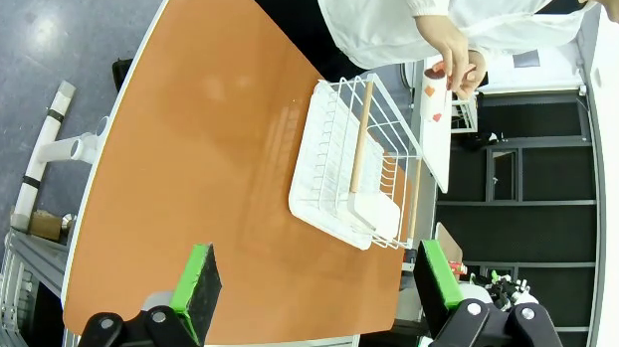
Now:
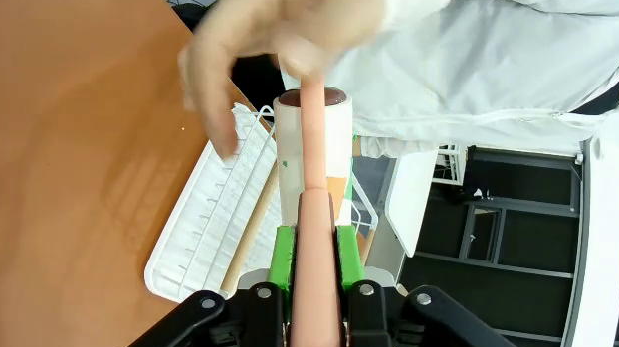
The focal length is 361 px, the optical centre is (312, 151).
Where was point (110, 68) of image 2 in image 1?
[251, 65]
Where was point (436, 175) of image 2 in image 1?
[453, 126]
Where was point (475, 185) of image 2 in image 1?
[489, 130]
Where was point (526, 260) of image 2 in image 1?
[549, 193]
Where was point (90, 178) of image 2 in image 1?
[252, 138]
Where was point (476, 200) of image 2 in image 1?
[492, 144]
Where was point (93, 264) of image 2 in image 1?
[259, 197]
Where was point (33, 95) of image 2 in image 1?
[214, 88]
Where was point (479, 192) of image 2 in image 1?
[494, 136]
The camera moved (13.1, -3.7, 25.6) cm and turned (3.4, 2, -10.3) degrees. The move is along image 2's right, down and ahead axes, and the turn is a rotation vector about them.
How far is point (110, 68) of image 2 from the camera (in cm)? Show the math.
Match in image 1: (251, 65)
Lens distortion: too large to triangulate
Depth ≈ 37.0 cm
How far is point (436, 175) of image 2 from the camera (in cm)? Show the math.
Match in image 1: (453, 126)
Lens distortion: too large to triangulate
Depth ≈ 465.6 cm
